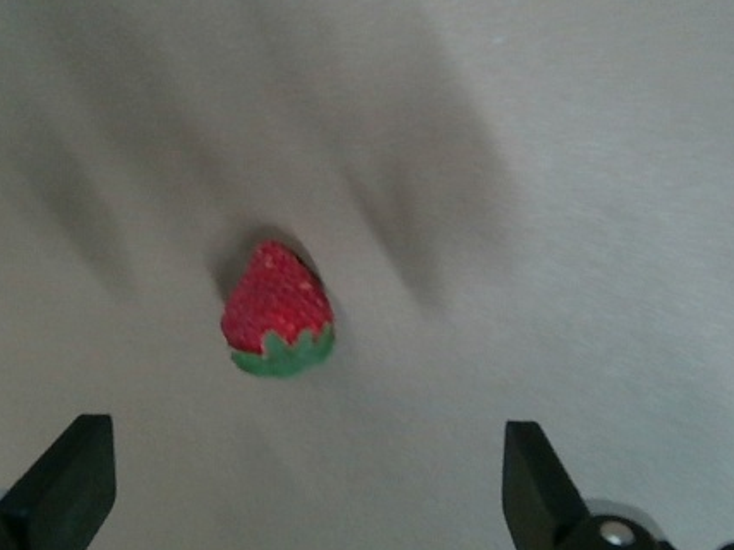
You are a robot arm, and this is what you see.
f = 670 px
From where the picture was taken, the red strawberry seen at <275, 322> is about 7 in away.
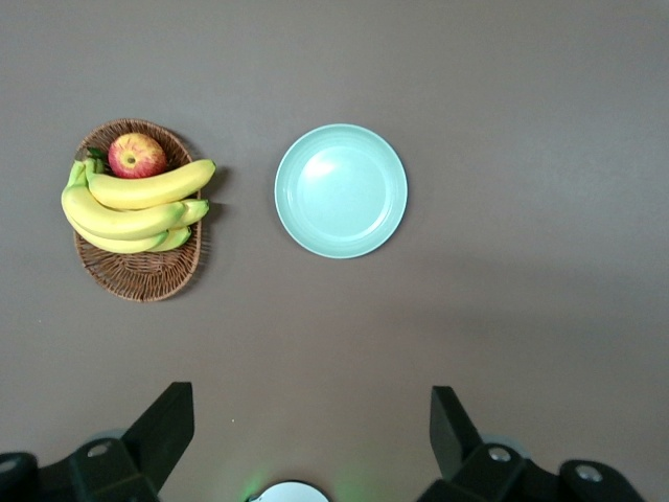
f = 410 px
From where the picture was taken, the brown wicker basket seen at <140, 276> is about 26 in away.
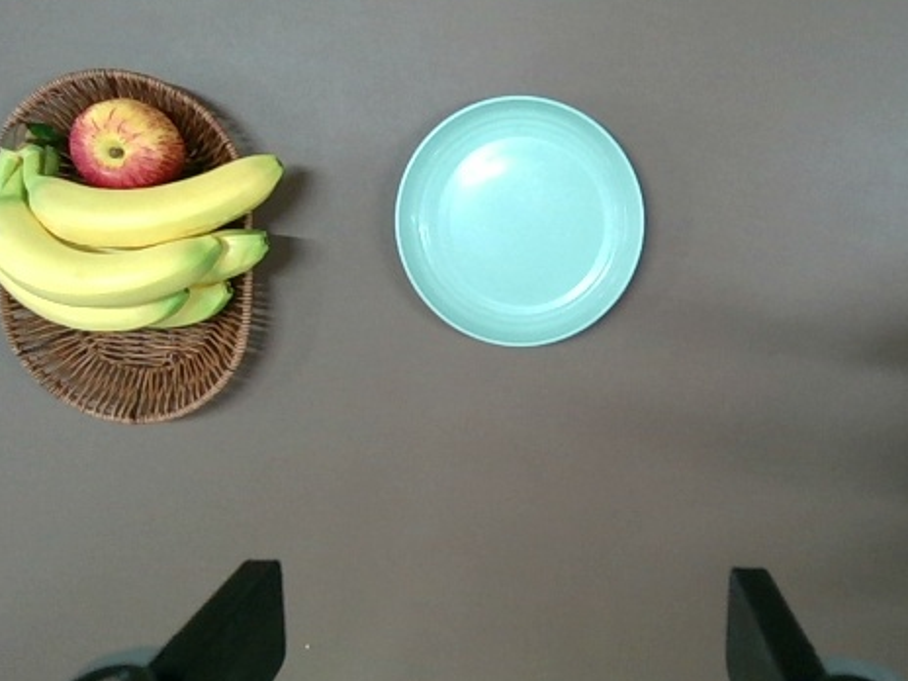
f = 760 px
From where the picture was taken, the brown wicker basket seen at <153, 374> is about 25 in away.
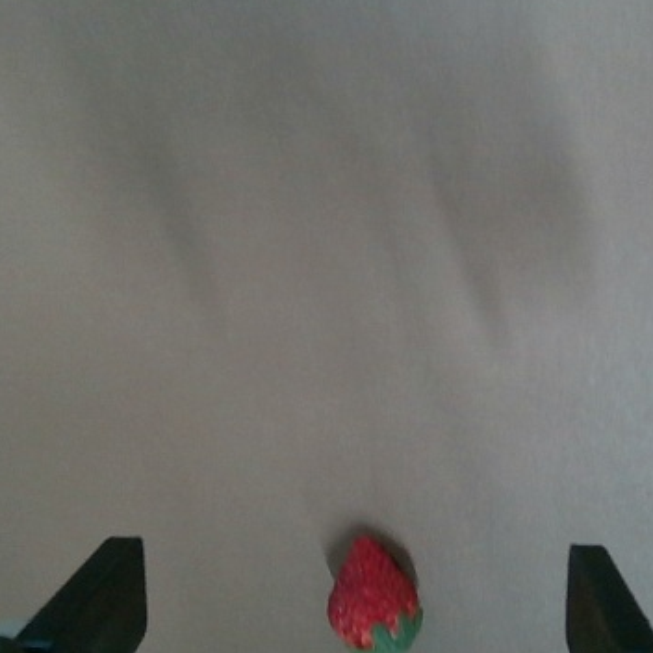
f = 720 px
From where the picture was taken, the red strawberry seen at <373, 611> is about 10 in away.
